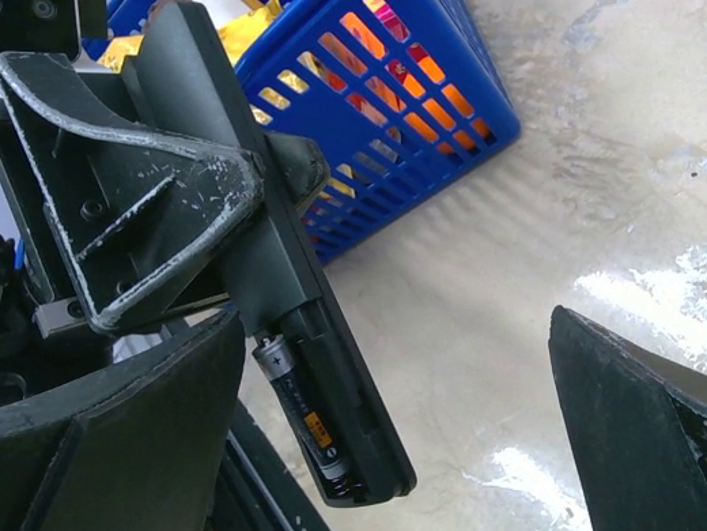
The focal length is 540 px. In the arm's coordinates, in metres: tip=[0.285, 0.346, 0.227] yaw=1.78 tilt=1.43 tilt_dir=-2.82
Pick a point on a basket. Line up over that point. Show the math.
Basket: pixel (396, 139)
Going straight down, the gripper lands at: (634, 433)
Offset right in the image ≈ -0.094 m
Offset up in the image ≈ 0.195 m
Image right, in the arm's axes = (cos(yaw), sin(yaw)) = (cos(1.78), sin(1.78)) = (-0.208, 0.978)
Image up, in the arm's axes = (-sin(yaw), cos(yaw)) = (-0.978, -0.208)
Move = offset right · image right + offset up · image up = -0.094 · (-0.208, 0.978) + 0.195 · (-0.978, -0.208) = (-0.171, -0.132) m
New position = tip + move = (0.285, 0.346) + (-0.171, -0.132) = (0.114, 0.214) m
Length of the move = √((-0.171)² + (-0.132)²) = 0.216 m
Already lined up (within 0.02 m)? 0.216 ≥ 0.02, so no
